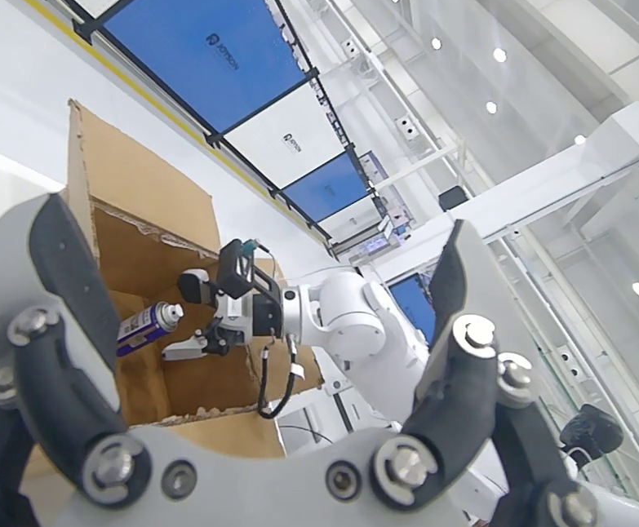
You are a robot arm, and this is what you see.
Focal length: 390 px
Is the distance from the camera to point (524, 44) smaller than the distance from the camera to the can seen at (148, 327)? Yes or no?
Answer: No
Okay, point (170, 16) versus point (432, 178): which one's closer to the camera?
Answer: point (170, 16)
What's the range from the camera to point (594, 430), in cm? A rough figure will do. Number only.
Answer: 188
What's the 3D distance the can seen at (148, 327) to point (166, 311), in cm? A rough figure will do. Number only.
Answer: 3
what depth is point (166, 311) at
Report lengths in cm. A rough figure will do. Number only.
Answer: 51
